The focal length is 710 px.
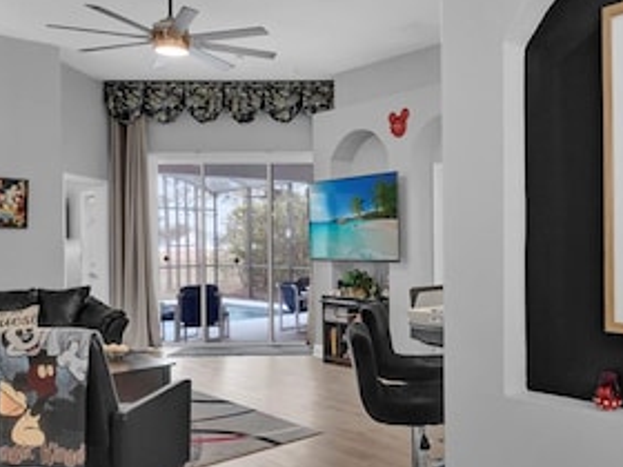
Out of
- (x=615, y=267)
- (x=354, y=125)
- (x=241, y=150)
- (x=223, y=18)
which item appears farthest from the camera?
(x=241, y=150)

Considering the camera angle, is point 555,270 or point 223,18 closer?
point 555,270

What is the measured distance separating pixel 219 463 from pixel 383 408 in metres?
1.90

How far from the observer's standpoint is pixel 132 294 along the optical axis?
871 centimetres

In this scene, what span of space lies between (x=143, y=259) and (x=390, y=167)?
3314 millimetres

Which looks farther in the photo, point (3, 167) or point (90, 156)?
point (90, 156)

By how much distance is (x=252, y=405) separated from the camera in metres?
5.61

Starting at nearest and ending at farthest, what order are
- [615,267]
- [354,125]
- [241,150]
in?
[615,267]
[354,125]
[241,150]

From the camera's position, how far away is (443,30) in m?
1.97

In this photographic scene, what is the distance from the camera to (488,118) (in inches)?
71.1

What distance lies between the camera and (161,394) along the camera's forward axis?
3.36 metres

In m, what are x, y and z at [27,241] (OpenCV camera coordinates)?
(-2.57, 0.08, 7.23)

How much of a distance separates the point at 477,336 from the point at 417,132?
4.99 m

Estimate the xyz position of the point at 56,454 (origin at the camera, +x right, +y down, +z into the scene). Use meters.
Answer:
(-0.99, 0.88, 3.06)

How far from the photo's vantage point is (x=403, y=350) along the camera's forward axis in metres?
6.71

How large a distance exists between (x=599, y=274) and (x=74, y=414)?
223 centimetres

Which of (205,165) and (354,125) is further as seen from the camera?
(205,165)

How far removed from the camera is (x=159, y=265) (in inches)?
353

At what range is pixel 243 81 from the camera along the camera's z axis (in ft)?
28.0

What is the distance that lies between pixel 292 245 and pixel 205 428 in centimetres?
411

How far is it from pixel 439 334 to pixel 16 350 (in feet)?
5.68

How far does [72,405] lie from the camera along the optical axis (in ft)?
9.98

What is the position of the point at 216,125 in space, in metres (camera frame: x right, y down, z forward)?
(-1.06, -1.28, 8.84)
